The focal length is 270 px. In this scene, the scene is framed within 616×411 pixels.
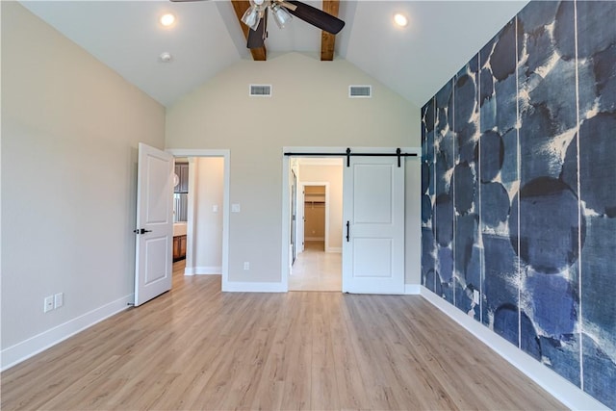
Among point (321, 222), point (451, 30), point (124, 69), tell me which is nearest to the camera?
point (451, 30)

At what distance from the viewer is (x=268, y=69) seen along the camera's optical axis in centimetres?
416

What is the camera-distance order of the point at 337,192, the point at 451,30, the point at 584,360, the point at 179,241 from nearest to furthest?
the point at 584,360 < the point at 451,30 < the point at 179,241 < the point at 337,192

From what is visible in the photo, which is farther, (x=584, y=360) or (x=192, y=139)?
(x=192, y=139)

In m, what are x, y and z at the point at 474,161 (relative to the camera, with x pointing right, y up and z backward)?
(1.66, 0.44, -2.73)

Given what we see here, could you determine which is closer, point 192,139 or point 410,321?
point 410,321

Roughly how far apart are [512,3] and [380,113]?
2.06 meters

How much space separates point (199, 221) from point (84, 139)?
8.66 ft

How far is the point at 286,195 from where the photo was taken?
4.13 metres

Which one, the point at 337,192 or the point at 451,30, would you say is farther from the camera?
the point at 337,192

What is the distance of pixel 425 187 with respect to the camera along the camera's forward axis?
3945 millimetres

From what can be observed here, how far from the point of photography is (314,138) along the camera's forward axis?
13.6 ft

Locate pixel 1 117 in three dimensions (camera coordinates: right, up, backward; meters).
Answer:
(-2.26, 0.65, -2.02)

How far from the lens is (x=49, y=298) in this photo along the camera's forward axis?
2.41 m

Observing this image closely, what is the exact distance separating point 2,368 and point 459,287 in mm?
4033

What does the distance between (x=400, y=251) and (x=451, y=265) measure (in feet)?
3.18

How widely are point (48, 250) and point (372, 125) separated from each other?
4.02 meters

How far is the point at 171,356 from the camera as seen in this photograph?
225cm

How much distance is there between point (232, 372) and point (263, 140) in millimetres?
3085

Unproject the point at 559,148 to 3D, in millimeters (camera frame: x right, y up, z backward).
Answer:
(1642, 370, -1782)

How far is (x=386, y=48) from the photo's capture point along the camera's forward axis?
3373 mm

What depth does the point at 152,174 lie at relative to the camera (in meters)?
3.64

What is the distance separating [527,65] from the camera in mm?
2055
